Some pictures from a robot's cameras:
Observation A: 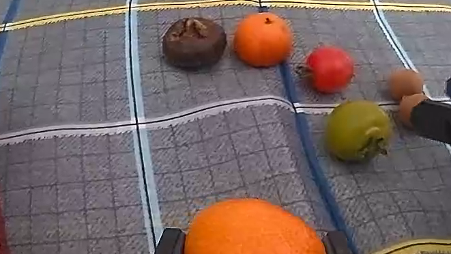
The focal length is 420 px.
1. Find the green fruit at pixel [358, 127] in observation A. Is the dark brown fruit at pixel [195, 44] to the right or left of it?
Left
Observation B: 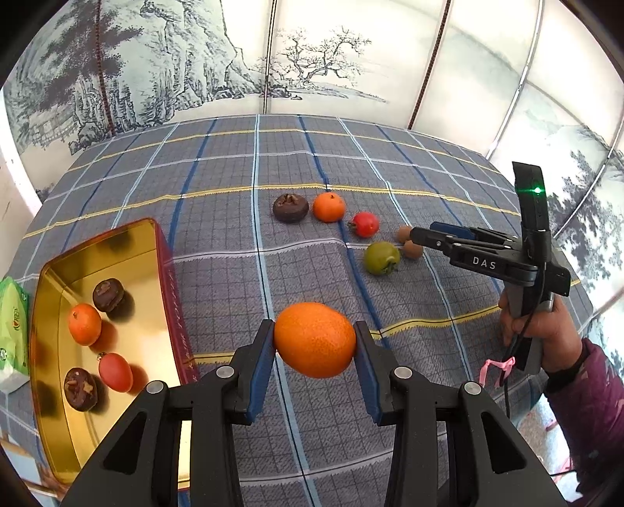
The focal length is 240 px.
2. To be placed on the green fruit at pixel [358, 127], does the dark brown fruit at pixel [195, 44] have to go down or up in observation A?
Down
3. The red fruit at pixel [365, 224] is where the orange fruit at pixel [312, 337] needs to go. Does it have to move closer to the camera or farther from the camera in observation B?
Farther
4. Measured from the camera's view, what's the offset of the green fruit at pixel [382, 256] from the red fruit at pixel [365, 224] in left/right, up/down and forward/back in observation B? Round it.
1 cm to the right; 4 cm down; 4 cm back
